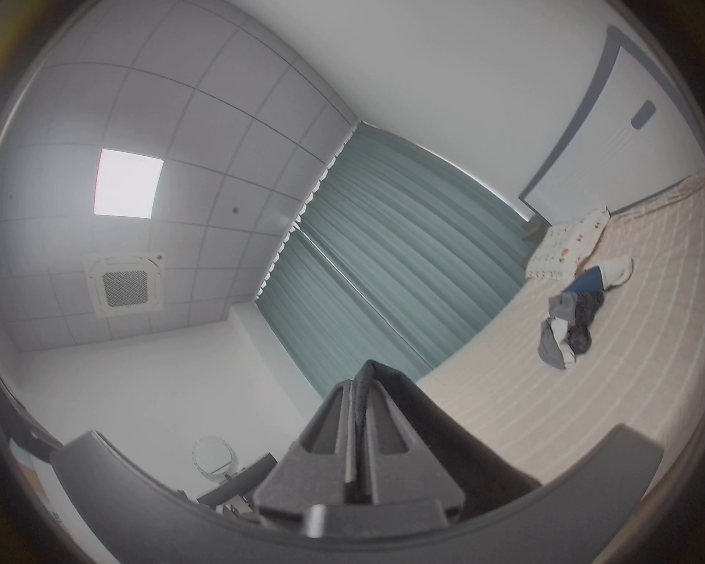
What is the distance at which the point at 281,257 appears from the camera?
2.841 m

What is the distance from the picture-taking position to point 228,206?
178.7 cm

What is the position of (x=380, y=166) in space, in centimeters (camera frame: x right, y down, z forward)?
(33.8, -134.0, 198.2)

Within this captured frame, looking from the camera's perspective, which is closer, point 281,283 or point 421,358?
point 421,358

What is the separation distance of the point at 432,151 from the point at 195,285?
327.1 cm

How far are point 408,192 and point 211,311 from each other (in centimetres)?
329.7

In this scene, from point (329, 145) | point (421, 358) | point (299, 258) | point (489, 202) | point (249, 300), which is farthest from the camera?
point (249, 300)

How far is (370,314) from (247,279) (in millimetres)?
2027

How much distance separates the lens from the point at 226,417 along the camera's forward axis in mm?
1874

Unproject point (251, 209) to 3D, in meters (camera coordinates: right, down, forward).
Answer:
(-1.199, -0.875, 2.037)

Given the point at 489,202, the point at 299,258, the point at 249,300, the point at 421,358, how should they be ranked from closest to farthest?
the point at 489,202, the point at 421,358, the point at 299,258, the point at 249,300

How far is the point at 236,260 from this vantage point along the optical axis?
2388 mm

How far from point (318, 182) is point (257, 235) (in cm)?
109.5

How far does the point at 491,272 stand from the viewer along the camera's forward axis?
1.532 m

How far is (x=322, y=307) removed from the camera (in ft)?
8.174

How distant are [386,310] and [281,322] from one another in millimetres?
1771

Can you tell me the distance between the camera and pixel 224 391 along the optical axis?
2130 millimetres

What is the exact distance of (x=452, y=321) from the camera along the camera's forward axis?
1.728m

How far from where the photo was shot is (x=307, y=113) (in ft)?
5.213

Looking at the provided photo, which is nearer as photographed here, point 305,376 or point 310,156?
point 310,156

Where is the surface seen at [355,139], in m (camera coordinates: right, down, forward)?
(0.045, -1.855, 2.112)

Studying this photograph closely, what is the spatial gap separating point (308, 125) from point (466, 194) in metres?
1.830

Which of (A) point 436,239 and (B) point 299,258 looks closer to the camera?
(A) point 436,239
